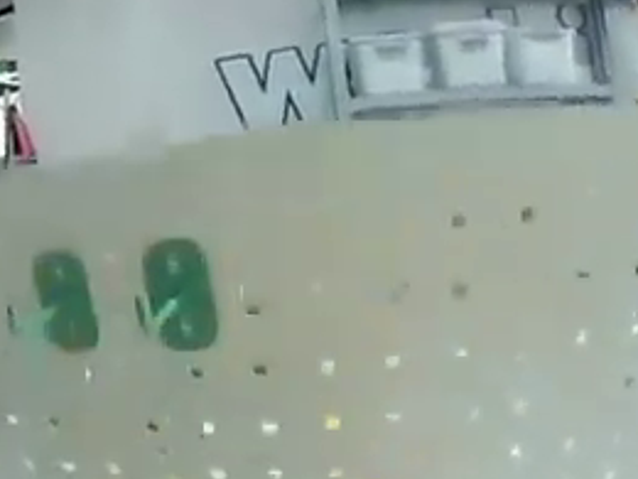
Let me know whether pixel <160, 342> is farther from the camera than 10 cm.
Yes
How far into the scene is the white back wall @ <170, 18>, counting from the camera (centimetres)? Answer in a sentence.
The camera is separated from the white back wall @ <170, 18> by 252.5 cm.
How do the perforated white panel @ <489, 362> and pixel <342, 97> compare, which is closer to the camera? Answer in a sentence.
Of the perforated white panel @ <489, 362> and pixel <342, 97>, the camera is closer to the perforated white panel @ <489, 362>.
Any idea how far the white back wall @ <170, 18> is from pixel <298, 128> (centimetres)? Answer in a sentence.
A string stretched from the white back wall @ <170, 18> to pixel <298, 128> would measure 273.0 cm.
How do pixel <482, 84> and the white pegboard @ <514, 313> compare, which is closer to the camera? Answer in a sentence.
Of pixel <482, 84> and the white pegboard @ <514, 313>, the lower depth value goes to the white pegboard @ <514, 313>.
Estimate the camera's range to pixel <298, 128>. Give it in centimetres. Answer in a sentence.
The camera is separated from pixel <298, 128> by 17.4 cm.
